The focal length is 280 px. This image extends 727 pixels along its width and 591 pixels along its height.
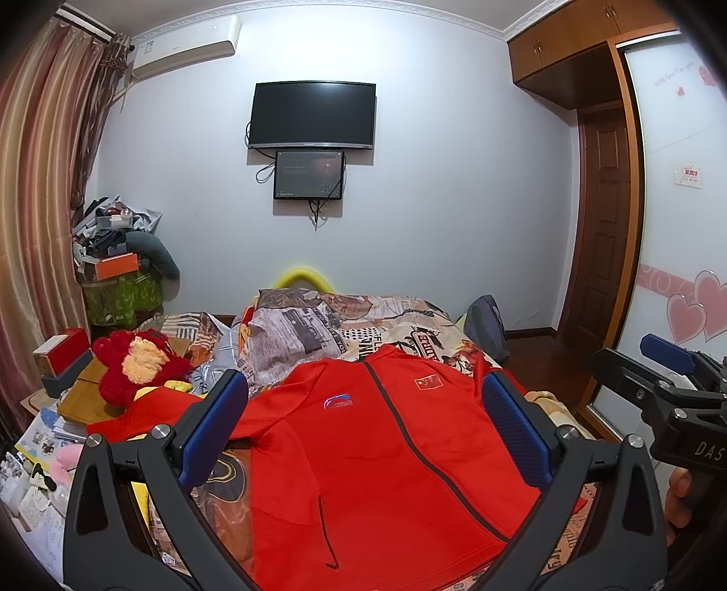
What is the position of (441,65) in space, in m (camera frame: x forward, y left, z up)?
(1.395, -0.532, 1.561)

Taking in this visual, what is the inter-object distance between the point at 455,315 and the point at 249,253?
1.462m

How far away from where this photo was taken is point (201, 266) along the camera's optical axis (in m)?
1.594

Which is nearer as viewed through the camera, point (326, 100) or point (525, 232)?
point (326, 100)

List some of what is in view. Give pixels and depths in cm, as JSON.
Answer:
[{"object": "television", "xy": [314, 116], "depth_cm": 136.2}, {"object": "red jacket", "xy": [377, 459], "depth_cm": 39.3}, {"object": "red plush toy", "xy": [136, 364], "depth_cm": 51.0}, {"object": "bed", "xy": [364, 318], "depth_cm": 97.2}]

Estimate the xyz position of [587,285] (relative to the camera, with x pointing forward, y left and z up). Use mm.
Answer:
(1691, -1771, 55)

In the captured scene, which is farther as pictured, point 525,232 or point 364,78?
point 525,232

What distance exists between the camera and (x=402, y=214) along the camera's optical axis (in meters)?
1.678

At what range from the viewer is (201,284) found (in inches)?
63.98

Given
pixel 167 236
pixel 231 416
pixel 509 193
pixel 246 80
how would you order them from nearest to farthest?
1. pixel 231 416
2. pixel 246 80
3. pixel 167 236
4. pixel 509 193

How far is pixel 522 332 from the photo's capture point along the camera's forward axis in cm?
207.6

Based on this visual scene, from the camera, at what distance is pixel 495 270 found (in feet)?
6.156

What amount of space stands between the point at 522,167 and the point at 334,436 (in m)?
2.096

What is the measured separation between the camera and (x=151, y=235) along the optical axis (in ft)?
4.339

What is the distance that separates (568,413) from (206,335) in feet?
4.203

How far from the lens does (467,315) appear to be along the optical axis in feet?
5.934

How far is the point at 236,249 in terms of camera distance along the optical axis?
1.599 meters

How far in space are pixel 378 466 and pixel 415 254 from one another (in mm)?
1511
